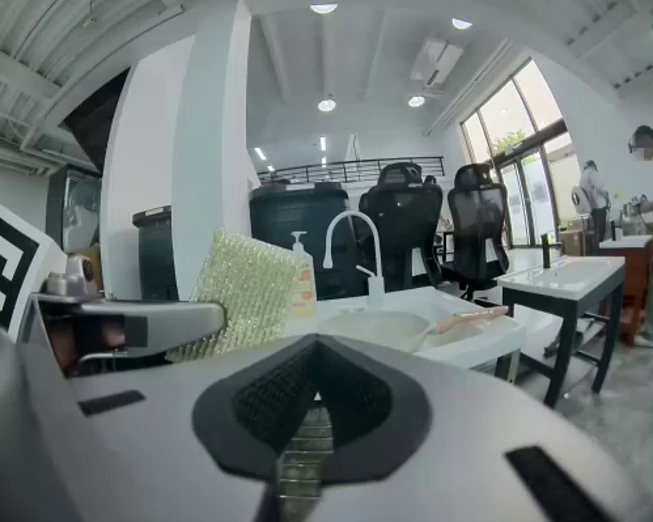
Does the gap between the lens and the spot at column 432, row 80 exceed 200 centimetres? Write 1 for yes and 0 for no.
1
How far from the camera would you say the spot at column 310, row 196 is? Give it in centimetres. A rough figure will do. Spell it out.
Eighty-eight centimetres.
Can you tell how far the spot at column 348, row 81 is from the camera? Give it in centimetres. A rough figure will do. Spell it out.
Three hundred eighty-six centimetres.
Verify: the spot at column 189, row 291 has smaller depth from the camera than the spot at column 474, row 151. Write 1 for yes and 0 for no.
1
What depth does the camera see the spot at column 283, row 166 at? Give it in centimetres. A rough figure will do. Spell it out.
Five hundred twelve centimetres.
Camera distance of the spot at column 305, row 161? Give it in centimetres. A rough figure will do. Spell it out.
Five hundred ten centimetres.
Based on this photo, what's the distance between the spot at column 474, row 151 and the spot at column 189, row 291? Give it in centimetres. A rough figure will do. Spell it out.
Seven hundred centimetres.
